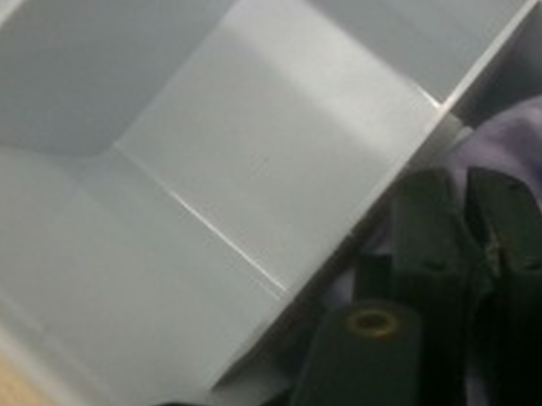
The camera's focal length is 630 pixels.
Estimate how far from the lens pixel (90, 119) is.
14.9 centimetres, roughly.
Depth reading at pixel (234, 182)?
Pixel (234, 182) sits about 15.6 centimetres away.
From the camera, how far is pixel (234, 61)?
Pixel (234, 61) sits about 15.7 centimetres away.
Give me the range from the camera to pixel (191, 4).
I'd estimate 14.6 centimetres.
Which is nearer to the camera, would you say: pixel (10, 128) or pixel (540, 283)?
That's pixel (540, 283).
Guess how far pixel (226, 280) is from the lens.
I'd say 14.9 centimetres.
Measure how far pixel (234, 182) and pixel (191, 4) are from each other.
Best guess: 4.2 centimetres.
